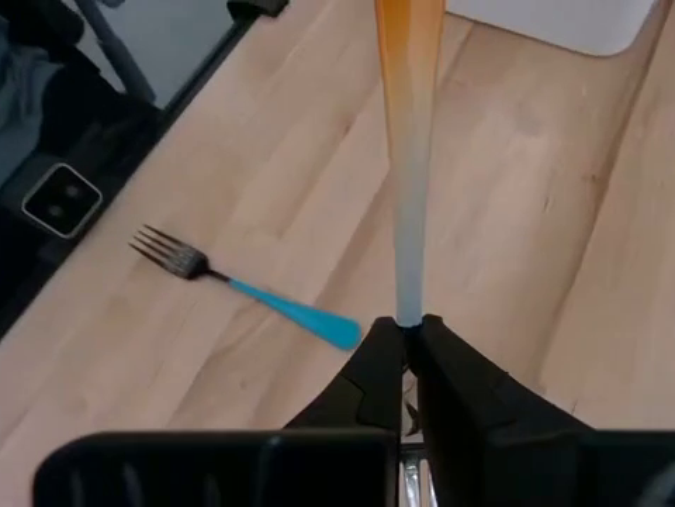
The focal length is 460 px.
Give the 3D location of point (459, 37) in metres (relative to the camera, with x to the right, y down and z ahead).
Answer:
(0.100, -0.178, 0.368)

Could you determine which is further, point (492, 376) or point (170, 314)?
point (170, 314)

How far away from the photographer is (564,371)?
23.9 cm

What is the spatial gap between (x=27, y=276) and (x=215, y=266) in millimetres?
150

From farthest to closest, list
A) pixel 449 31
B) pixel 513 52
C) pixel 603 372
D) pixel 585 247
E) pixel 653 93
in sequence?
pixel 449 31, pixel 513 52, pixel 653 93, pixel 585 247, pixel 603 372

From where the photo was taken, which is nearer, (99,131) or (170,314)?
(170,314)

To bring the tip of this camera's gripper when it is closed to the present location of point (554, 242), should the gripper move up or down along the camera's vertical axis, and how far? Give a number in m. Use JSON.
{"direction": "up", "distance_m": 0.026}

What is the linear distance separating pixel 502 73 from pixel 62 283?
364 mm

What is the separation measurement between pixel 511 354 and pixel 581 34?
24.6 cm

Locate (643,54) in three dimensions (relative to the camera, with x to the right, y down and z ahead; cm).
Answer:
(22.7, -14.8, 32.0)

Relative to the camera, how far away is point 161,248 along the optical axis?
33.3cm

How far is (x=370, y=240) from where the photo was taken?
0.30m

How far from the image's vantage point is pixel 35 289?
1.132 feet

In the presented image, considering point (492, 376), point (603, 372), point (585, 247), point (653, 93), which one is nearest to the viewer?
point (492, 376)

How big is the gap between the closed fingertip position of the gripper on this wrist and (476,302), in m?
0.17

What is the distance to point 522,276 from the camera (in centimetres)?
26.7

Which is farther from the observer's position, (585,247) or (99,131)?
(99,131)

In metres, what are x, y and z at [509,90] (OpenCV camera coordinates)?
(0.129, -0.122, 0.332)

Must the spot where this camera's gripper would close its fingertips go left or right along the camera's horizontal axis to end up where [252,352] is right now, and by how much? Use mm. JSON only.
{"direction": "left", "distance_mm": 70}

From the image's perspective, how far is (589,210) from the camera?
276mm

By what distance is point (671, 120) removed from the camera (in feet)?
0.95

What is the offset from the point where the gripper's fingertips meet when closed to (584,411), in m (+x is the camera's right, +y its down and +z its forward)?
(0.111, 0.063, 0.119)

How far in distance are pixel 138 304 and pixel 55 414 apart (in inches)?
3.22

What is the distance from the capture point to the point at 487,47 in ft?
1.17

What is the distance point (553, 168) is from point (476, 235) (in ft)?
0.24

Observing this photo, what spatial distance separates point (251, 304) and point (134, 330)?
3.23 inches

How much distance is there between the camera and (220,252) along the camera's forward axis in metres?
0.33
